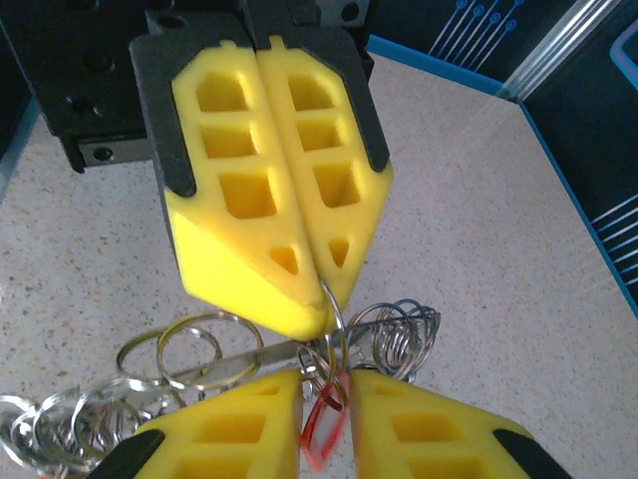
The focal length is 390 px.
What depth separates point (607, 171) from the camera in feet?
2.022

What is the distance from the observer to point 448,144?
562 millimetres

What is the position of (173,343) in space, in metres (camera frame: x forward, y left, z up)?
(0.273, 0.103, -0.070)

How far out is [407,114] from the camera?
56.3cm

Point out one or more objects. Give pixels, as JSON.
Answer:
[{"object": "keyring", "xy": [339, 320]}]

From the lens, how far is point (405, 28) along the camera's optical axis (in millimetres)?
678

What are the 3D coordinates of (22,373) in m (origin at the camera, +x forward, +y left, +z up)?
(0.231, 0.178, -0.078)

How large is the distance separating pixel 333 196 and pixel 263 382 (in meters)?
0.044

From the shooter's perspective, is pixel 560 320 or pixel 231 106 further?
pixel 560 320

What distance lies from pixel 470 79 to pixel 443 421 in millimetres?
806

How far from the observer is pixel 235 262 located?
0.246 feet

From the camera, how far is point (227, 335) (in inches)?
11.46

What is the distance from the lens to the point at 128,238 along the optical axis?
30.1 centimetres

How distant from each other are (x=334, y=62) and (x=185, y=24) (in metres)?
0.036

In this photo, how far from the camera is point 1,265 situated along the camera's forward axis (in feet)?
0.841

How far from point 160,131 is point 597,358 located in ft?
1.727

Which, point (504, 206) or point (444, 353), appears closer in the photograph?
point (444, 353)

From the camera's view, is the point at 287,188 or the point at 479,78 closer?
the point at 287,188
